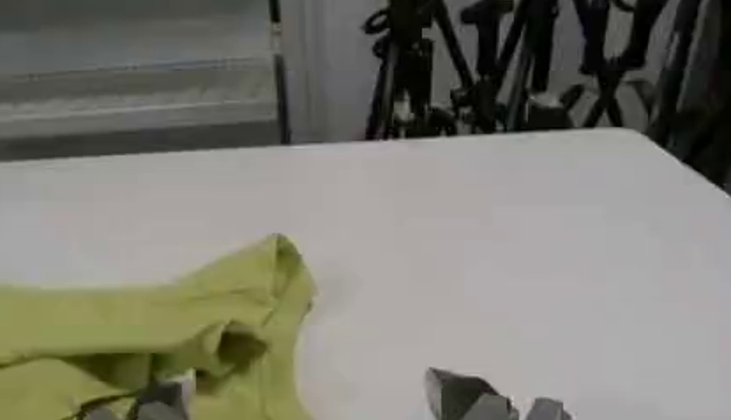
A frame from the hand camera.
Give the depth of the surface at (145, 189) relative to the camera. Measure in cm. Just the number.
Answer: 57
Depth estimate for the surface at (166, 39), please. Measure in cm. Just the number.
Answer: 140
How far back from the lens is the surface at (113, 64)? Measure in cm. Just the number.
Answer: 142
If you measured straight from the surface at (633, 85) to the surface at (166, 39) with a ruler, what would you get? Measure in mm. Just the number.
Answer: 1070
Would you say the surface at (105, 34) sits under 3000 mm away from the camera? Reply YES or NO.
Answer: YES
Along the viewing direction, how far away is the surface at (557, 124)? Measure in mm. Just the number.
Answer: 1293
